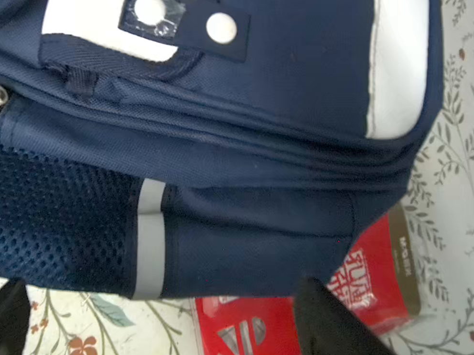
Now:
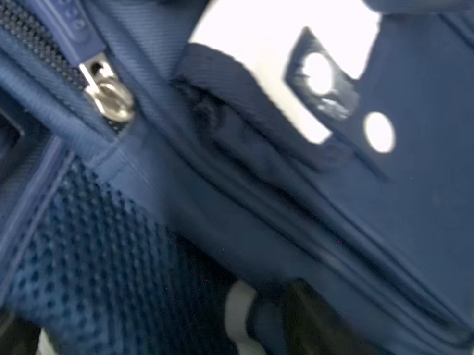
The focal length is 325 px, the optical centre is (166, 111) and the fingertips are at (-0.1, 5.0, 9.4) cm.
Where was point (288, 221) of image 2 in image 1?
[158, 123]
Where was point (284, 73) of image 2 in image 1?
[119, 22]
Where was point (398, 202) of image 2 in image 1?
[260, 72]
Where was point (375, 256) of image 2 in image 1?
[242, 122]
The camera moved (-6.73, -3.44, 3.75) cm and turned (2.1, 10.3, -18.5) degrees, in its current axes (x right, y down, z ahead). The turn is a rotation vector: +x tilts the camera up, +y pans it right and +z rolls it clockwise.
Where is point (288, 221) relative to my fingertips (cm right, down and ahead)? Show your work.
Match in image 1: (158, 123)
Lens distortion: small
With the camera's turn undone = (158, 123) rotated by (-2.1, -10.3, 18.5) degrees = (94, 122)
Parallax in x = 94 - 288 = -194 px
Pixels from centre = 94 - 166 = -72 px
Depth = (focal length · move right - pixels from centre · move ahead) / parallax = (325 · (-6.73) - (-72) · 3.75) / (-194) = (-2187.25 - (-270)) / (-194) = -1917.25 / (-194) = 9.9 cm
Right of the camera ≈ 3.7 cm
Down from the camera ≈ 3.1 cm
Offset = (right, down, depth) - fingertips = (3.7, 3.1, 9.9) - (-0.1, 5.0, 9.4) = (3.8, -1.9, 0.5) cm
Would the fingertips close on that exact spot? maybe
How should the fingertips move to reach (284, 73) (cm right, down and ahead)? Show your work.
Match in image 1: (119, 22)
Lens distortion: small
With the camera's turn undone = (119, 22) rotated by (-2.1, -10.3, 18.5) degrees = (89, 12)
Parallax in x = 89 - 284 = -195 px
Pixels from centre = 89 - 166 = -77 px
Depth = (focal length · move right - pixels from centre · move ahead) / parallax = (325 · (-6.73) - (-77) · 3.75) / (-195) = (-2187.25 - (-288.75)) / (-195) = -1898.5 / (-195) = 9.7 cm
Right of the camera = (x - centre x) · depth / focal length = (284 - 166) · 9.7 / 325 = 3.5 cm
Down from the camera = (y - centre y) · depth / focal length = (73 - 111) · 9.7 / 325 = -1.1 cm
Offset = (right, down, depth) - fingertips = (3.5, -1.1, 9.7) - (-0.1, 5.0, 9.4) = (3.6, -6.1, 0.3) cm
Would the fingertips close on that exact spot? no
